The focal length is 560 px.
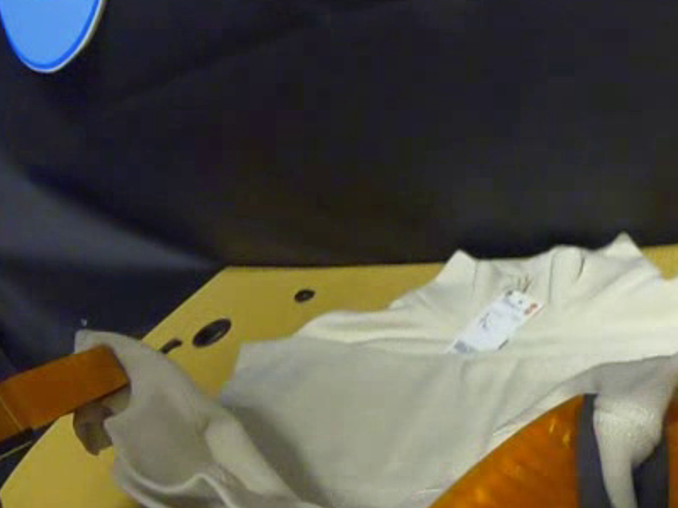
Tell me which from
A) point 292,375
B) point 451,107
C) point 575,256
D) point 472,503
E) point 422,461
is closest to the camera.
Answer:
point 472,503

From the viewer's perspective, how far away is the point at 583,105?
274mm

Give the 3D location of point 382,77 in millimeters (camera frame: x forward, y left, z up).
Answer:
(326, -22, 123)

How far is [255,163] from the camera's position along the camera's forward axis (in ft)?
1.509

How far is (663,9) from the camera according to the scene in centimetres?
20.4

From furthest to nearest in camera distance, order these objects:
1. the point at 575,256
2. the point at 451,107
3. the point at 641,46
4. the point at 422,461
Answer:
the point at 575,256 → the point at 451,107 → the point at 422,461 → the point at 641,46

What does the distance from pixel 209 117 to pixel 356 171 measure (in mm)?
139

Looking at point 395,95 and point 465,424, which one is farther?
point 395,95

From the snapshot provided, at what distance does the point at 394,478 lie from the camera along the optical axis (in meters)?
0.274

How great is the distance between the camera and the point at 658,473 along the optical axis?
9.3 centimetres

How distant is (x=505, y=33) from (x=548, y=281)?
0.196 metres

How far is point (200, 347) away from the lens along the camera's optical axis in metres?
0.574

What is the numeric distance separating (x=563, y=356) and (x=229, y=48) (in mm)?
318

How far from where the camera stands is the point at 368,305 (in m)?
0.470

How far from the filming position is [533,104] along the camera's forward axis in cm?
29.1

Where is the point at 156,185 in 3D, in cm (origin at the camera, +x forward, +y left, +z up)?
(58.1, 21.0, 7.1)

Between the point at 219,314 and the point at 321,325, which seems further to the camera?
the point at 219,314

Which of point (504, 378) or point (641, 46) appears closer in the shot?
point (641, 46)

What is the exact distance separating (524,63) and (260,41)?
182 mm

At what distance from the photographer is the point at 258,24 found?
335 millimetres

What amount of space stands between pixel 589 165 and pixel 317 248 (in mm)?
294

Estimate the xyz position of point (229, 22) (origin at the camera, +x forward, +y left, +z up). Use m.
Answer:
(0.345, 0.090, 0.167)
